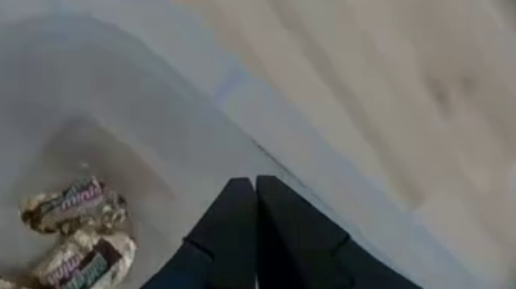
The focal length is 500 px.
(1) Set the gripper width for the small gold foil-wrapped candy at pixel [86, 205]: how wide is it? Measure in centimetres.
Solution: roughly 2.2 centimetres
